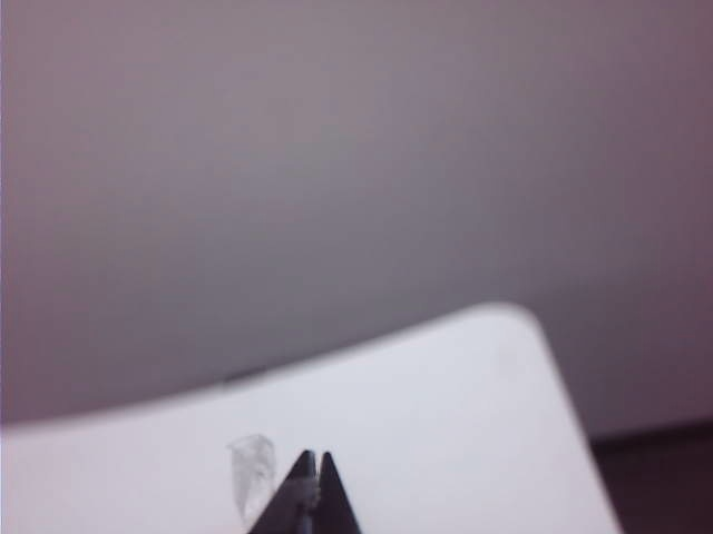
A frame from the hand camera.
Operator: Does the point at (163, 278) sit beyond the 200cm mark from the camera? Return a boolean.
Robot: false
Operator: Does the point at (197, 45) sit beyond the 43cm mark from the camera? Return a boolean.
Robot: true
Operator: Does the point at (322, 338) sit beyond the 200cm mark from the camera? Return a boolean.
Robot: false
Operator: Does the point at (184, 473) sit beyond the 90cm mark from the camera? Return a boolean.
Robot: false
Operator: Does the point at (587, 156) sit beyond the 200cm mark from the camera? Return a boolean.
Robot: false
